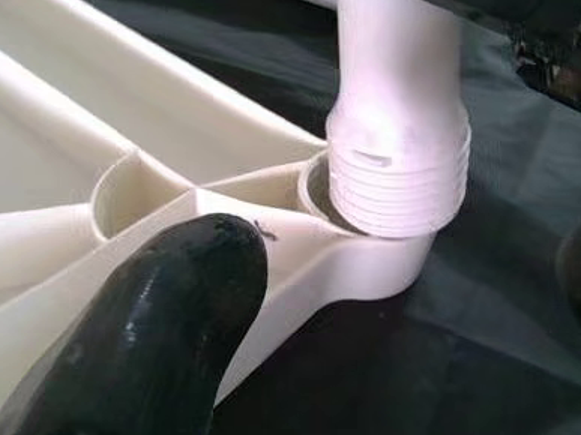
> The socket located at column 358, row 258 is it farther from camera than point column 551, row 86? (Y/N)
Y
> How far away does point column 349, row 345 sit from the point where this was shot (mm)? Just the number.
235
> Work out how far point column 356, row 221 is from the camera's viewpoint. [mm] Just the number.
227
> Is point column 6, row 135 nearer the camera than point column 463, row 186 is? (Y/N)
N
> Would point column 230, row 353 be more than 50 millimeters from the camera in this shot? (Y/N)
Y
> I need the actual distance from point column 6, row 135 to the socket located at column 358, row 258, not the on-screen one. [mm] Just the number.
165
